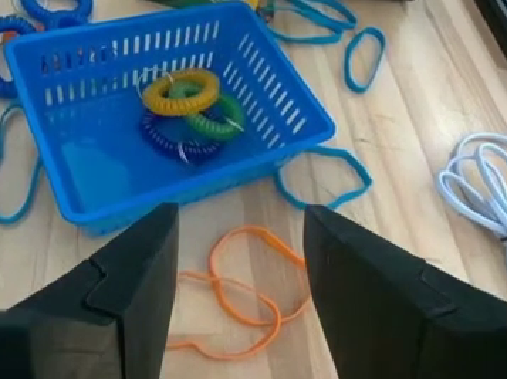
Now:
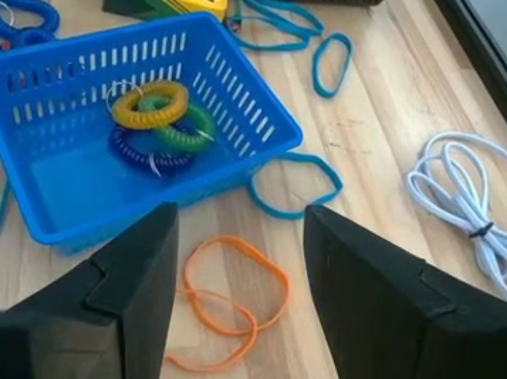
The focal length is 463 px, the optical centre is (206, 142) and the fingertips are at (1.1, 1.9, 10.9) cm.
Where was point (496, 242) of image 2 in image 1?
out of view
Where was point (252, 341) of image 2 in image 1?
[276, 332]
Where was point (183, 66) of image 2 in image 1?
[215, 54]
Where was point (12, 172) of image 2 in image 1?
[45, 152]
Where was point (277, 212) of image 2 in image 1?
[303, 204]
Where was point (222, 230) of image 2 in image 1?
[248, 220]
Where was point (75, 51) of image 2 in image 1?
[109, 36]
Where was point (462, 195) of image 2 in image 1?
[495, 197]
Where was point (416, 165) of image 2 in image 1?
[448, 164]
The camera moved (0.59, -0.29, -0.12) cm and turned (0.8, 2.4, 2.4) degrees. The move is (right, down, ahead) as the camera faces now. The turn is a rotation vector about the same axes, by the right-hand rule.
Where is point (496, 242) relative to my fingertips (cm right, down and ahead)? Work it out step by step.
Same point in image 1: out of view, so can't triangulate
Depth ≈ 29.8 cm
Right of the camera ≈ 18.9 cm
Down from the camera ≈ 6.5 cm
Offset = (right, down, depth) - fingertips = (18.9, 6.5, 29.8) - (1.1, 1.9, 10.9) = (17.8, 4.6, 18.9) cm
If I closed now, would that point be between the fingertips? no
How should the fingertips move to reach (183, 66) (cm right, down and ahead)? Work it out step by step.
Same point in image 1: (215, 54)
Lens distortion: small
Without the rotation = (215, 54) rotated by (-0.8, -2.4, -2.4) degrees = (192, 61)
Shift in x = 192 - 183 = 9 px, too small to triangulate
Depth ≈ 32.2 cm
Right of the camera = (x - centre x) · depth / focal length = (183 - 206) · 32.2 / 463 = -1.6 cm
Down from the camera = (y - centre y) · depth / focal length = (66 - 142) · 32.2 / 463 = -5.3 cm
Offset = (right, down, depth) - fingertips = (-1.6, -5.3, 32.2) - (1.1, 1.9, 10.9) = (-2.7, -7.2, 21.3) cm
If I closed now, would that point be between the fingertips? no
